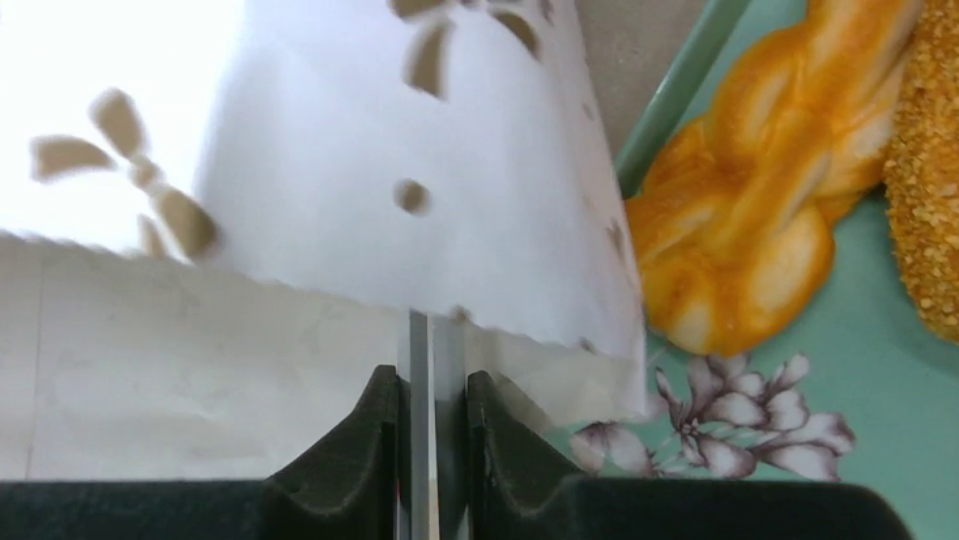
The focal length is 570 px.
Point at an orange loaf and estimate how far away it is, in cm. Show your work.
Location: (764, 170)
Edges: (705, 114), (852, 206)
Apparent span = sqrt((852 - 705)^2 + (206 - 114)^2) = 173 px
Physical span ≈ 5.6 cm
Distance from the camera = focal length * physical span / apparent span = 570 * 5.6 / 173 = 18.5 cm
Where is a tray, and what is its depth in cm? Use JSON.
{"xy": [887, 378], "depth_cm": 19.1}
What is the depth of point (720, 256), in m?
0.186
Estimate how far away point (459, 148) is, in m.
0.088
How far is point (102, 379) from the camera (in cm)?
25.1
